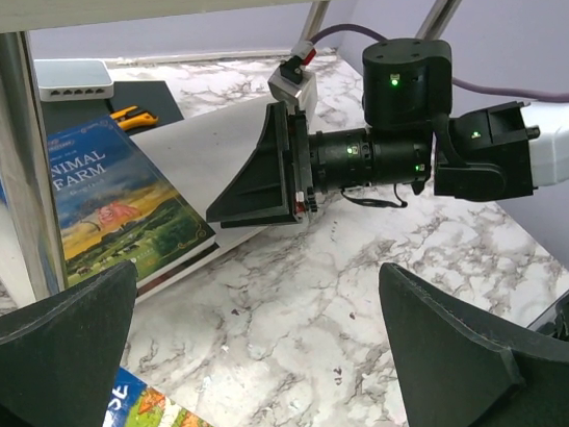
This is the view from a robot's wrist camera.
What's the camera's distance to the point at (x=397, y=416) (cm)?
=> Its depth is about 45.2 centimeters.
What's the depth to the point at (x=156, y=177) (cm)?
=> Roughly 44.4 centimeters from the viewpoint.
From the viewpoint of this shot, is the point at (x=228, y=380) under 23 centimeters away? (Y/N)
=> N
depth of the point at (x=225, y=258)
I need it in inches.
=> About 20.4 inches from the camera.
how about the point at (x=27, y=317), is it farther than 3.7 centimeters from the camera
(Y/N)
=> Y
